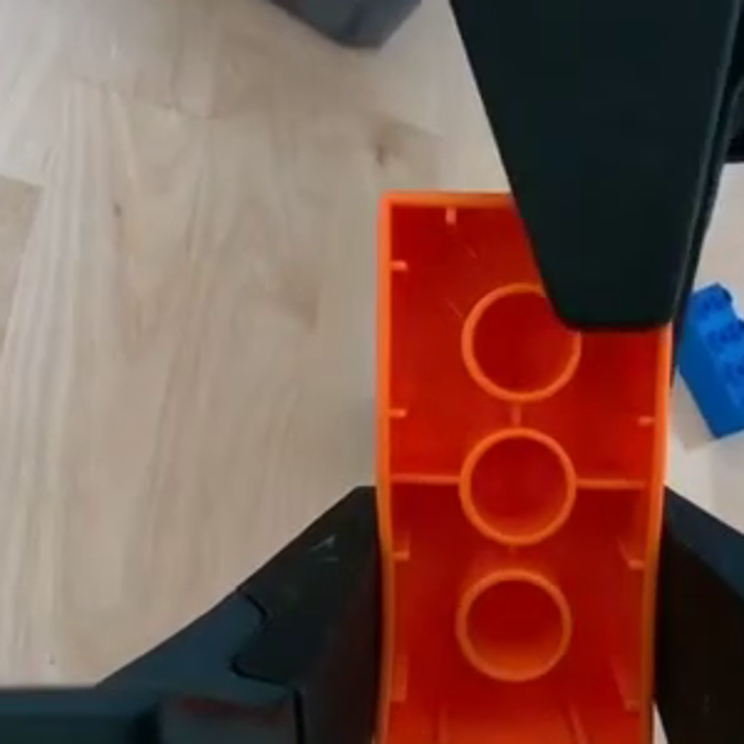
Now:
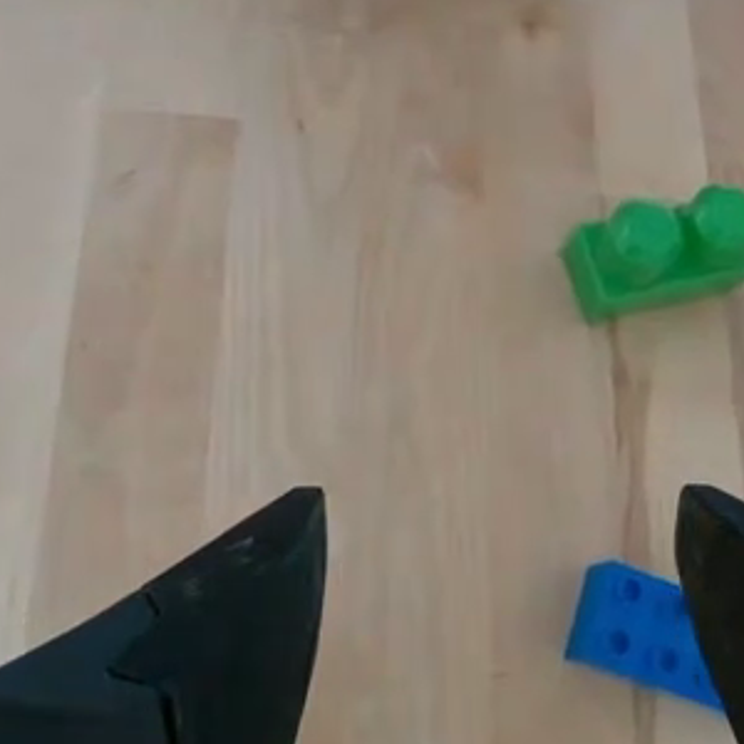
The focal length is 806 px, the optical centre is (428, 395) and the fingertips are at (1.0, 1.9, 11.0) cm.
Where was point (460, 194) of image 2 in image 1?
[291, 320]
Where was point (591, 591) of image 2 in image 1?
out of view
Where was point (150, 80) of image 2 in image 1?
out of view
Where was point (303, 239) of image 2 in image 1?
[104, 345]
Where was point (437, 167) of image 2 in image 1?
[270, 285]
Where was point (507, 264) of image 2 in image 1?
[333, 406]
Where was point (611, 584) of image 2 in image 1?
out of view
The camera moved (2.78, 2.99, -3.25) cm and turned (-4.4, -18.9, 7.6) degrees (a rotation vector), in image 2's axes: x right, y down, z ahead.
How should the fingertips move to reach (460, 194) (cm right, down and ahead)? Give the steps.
In image 1: (291, 320)
Lens distortion: small
Corrected for the turn = (291, 320) rotated by (4.4, 18.9, -7.6) degrees = (546, 258)
Disparity in x = 546 - 460 = 86 px
Pixels from centre = 546 - 428 = 118 px
Depth = (focal length · move right - pixels from centre · move ahead) / disparity = (806 · 2.78 - 118 · (-3.25)) / 86 = (2240.68 - (-383.5)) / 86 = 2624.18 / 86 = 30.5 cm
Right of the camera = (x - centre x) · depth / focal length = (460 - 428) · 30.5 / 806 = 1.2 cm
Down from the camera = (y - centre y) · depth / focal length = (194 - 395) · 30.5 / 806 = -7.6 cm
Offset = (right, down, depth) - fingertips = (1.2, -7.6, 30.5) - (1.0, 1.9, 11.0) = (0.2, -9.5, 19.5) cm
Between the fingers? no
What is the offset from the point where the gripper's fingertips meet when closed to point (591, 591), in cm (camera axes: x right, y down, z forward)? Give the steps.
In image 1: out of view, so can't triangulate
Estimated depth ≈ 25.5 cm
Right of the camera = (x - centre x) · depth / focal length = (591 - 428) · 25.5 / 806 = 5.2 cm
Down from the camera = (y - centre y) · depth / focal length = (591 - 395) · 25.5 / 806 = 6.2 cm
Offset = (right, down, depth) - fingertips = (5.2, 6.2, 25.5) - (1.0, 1.9, 11.0) = (4.2, 4.3, 14.5) cm
Between the fingers? no
